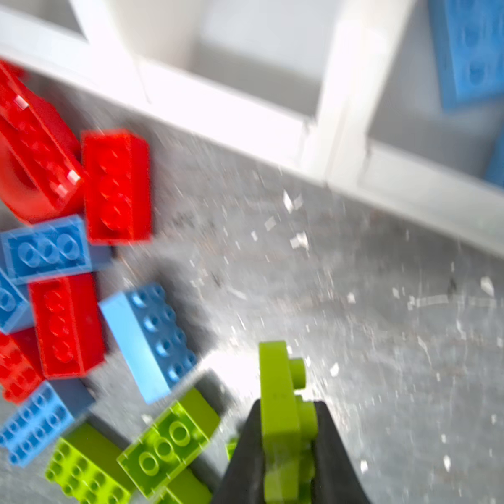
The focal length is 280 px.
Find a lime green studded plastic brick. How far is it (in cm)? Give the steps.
Pixel: (171, 443)
Edge pixels: (132, 481), (209, 406)
Apparent size = √((209 - 132)² + (481 - 406)²) = 107 px
True size ≈ 6.8 cm
Depth = focal length × true size / apparent size = 280 × 6.8 / 107 = 17.8 cm
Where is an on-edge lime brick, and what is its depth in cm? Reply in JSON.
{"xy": [289, 418], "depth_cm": 7.1}
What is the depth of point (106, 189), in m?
0.18
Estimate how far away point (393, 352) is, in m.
0.17
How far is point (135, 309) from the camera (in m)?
0.17
